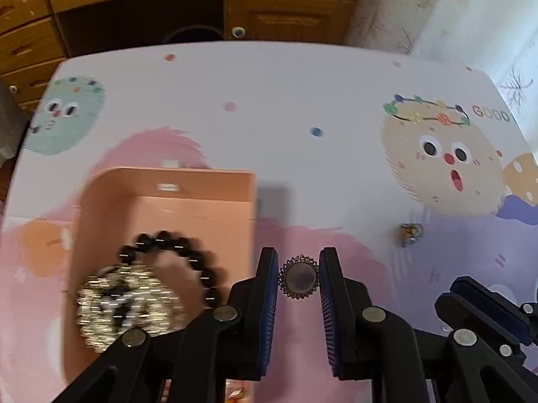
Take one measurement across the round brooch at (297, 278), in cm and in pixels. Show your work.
Physical size ≈ 1.9 cm
Opposite edges: (297, 299), (299, 255)
Size in pixels = sqrt((299 - 297)^2 + (299 - 255)^2) = 44 px
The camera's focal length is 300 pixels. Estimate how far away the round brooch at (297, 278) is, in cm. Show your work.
Distance from the camera = focal length * physical size / size in pixels = 300 * 1.9 / 44 = 13.0 cm
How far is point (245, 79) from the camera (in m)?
0.31
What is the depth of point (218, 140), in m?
0.27
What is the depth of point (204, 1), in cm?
65.5
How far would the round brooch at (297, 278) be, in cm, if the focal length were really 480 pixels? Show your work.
Distance from the camera = focal length * physical size / size in pixels = 480 * 1.9 / 44 = 20.7 cm
